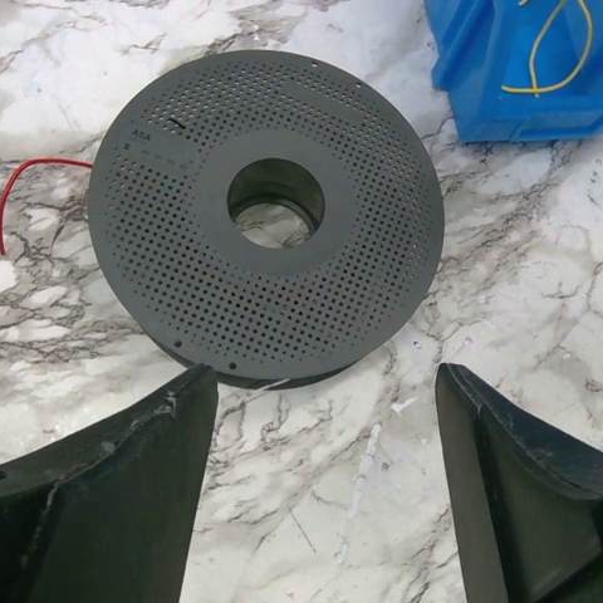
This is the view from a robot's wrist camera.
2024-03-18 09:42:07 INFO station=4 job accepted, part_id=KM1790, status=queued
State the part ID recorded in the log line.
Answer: The part ID is KM1790.
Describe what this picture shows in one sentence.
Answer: A dark grey perforated filament spool lies on a marble-patterned surface between a red strand at the left and a blue plastic container with a yellow strand at the top right, with two dark gripper fingers in the foreground.
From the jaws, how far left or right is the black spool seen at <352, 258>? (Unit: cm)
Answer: right 0.7
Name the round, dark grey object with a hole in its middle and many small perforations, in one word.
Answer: Spool
